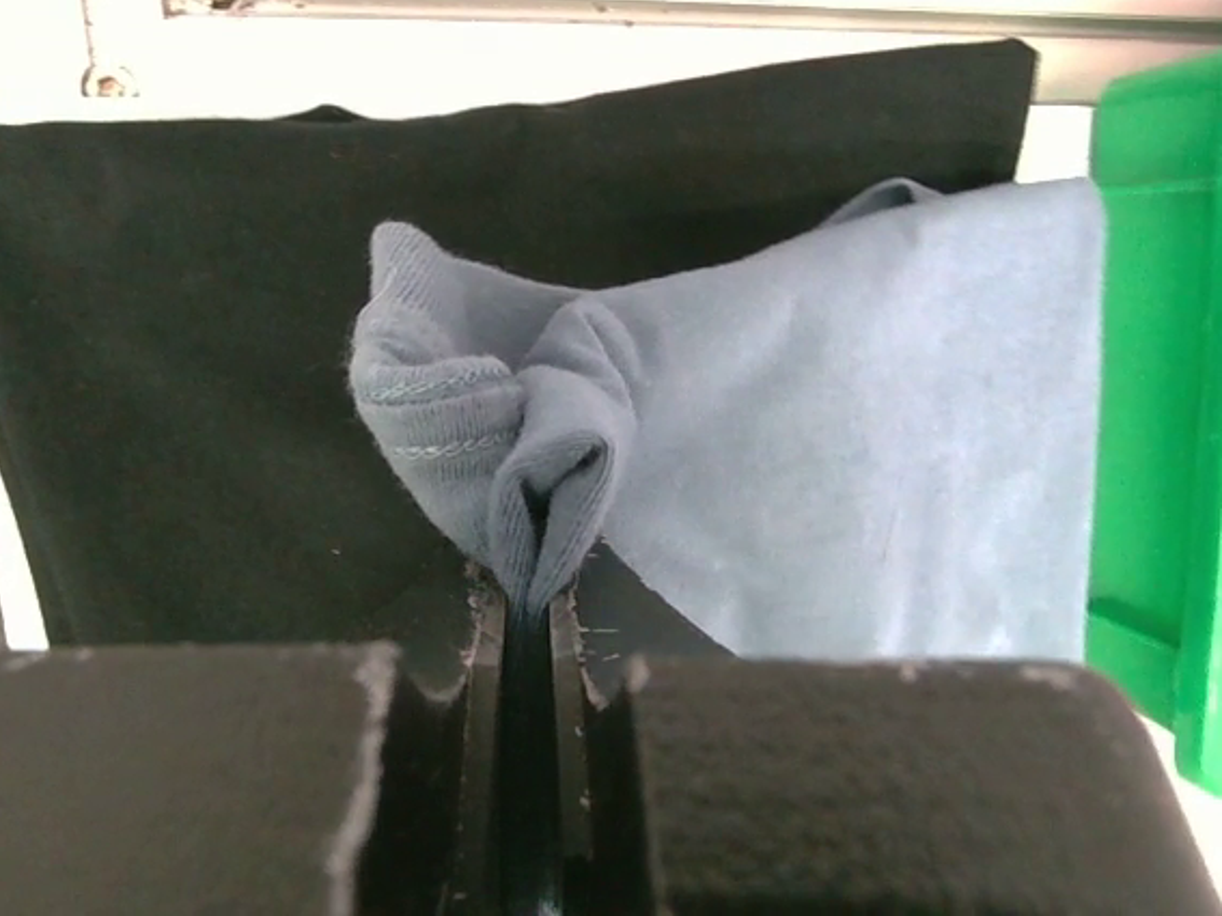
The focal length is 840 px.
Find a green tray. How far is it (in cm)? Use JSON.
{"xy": [1147, 419], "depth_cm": 27.6}
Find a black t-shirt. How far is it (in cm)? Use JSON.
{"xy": [167, 356], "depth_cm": 17.9}
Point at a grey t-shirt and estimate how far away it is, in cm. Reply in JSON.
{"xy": [858, 419], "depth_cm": 18.1}
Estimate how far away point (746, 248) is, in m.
0.218
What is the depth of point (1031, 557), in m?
0.210
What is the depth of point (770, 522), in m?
0.178
